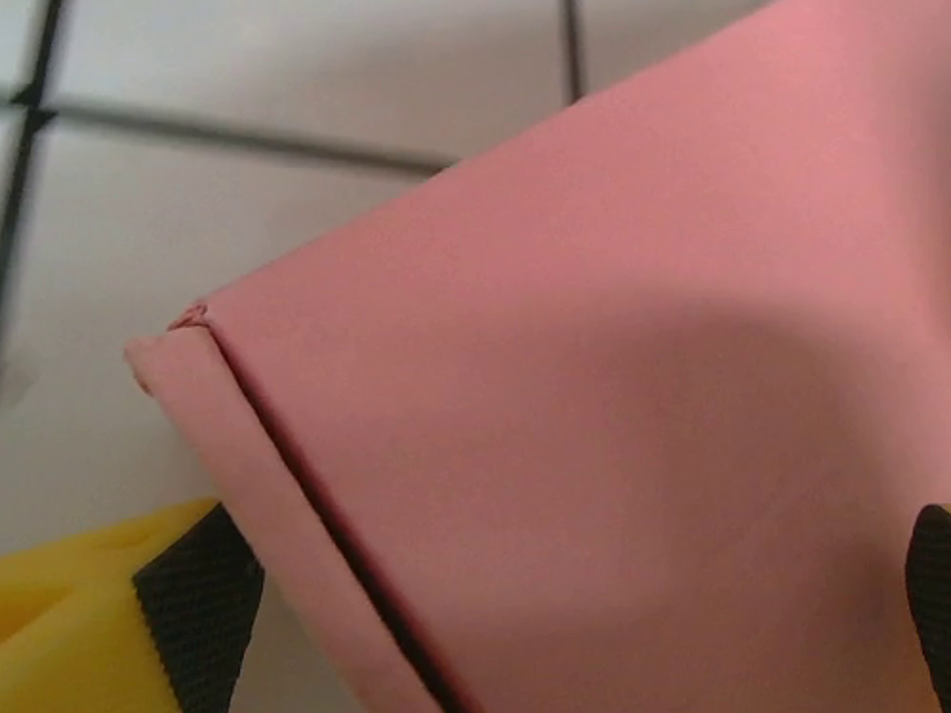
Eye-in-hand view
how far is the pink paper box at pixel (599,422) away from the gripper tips 1.6 centimetres
